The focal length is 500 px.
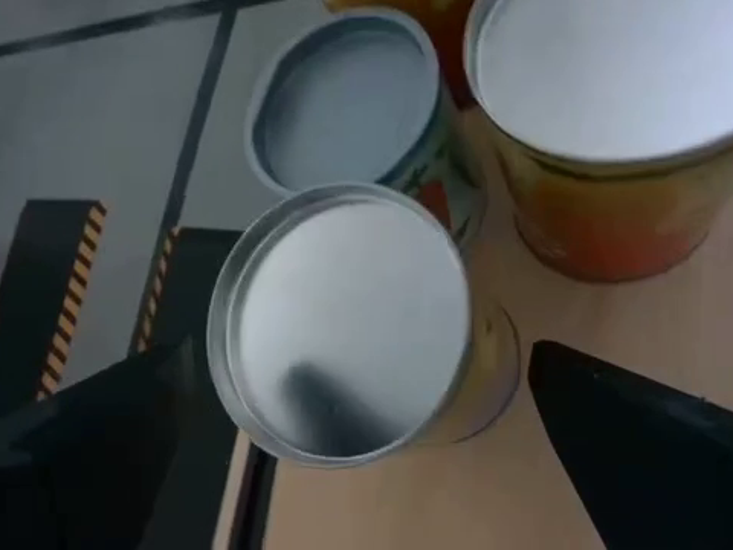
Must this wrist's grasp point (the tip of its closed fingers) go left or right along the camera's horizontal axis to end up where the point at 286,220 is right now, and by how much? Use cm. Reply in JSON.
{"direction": "left", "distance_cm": 2.0}

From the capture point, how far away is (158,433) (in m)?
0.084

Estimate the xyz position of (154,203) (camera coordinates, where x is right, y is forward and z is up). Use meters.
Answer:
(-0.662, 1.501, 0.222)

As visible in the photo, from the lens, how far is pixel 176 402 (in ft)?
0.302

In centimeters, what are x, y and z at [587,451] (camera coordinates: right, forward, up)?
(3.9, 9.1, -3.2)

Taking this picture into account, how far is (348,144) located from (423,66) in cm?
2.7

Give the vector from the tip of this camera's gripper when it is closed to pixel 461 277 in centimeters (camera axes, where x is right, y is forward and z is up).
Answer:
(1.7, -1.3, 2.0)

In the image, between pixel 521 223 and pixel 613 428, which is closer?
pixel 613 428

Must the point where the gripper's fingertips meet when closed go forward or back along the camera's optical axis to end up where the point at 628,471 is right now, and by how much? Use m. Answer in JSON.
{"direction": "back", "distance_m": 0.028}

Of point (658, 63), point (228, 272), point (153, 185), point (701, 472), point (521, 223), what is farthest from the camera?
point (153, 185)

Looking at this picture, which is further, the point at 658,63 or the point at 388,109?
the point at 388,109

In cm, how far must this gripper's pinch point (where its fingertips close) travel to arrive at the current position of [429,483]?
9.3

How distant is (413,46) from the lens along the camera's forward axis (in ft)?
0.424

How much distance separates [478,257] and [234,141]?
137.2cm

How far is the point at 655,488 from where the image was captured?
76 millimetres

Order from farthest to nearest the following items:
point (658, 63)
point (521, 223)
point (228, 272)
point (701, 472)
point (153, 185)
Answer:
point (153, 185), point (521, 223), point (228, 272), point (658, 63), point (701, 472)

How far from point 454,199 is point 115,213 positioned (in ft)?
5.410

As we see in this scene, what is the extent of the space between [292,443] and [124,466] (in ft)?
0.117

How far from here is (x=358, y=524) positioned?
0.187 meters

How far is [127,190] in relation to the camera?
1.572 meters

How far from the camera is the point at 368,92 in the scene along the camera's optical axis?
132 mm

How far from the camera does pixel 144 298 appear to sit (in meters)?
1.408

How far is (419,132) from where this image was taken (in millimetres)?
121

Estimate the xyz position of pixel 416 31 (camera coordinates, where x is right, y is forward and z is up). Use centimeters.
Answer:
(1.2, 12.6, 6.2)

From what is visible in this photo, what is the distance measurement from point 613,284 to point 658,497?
0.373ft

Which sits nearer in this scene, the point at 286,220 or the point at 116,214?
the point at 286,220
